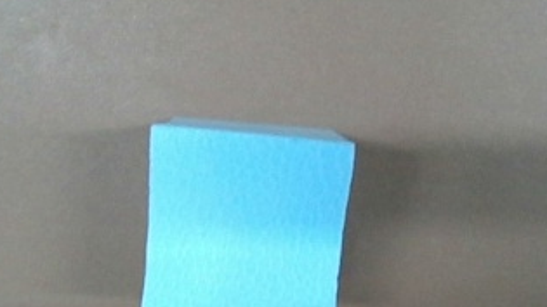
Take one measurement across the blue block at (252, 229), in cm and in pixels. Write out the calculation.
True span ≈ 5.6 cm
Opposite edges: (150, 221), (341, 236)
Span in the image = √((341 − 150)² + (236 − 221)²) = 192 px
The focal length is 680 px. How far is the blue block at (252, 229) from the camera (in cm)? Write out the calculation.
Depth = focal length × true span ÷ span in the image = 680 × 5.6 ÷ 192 = 19.8 cm
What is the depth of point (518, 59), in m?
0.255
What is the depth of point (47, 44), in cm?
24.6
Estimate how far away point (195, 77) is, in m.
0.250
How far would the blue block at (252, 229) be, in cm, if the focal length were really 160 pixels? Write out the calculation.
Depth = focal length × true span ÷ span in the image = 160 × 5.6 ÷ 192 = 4.7 cm
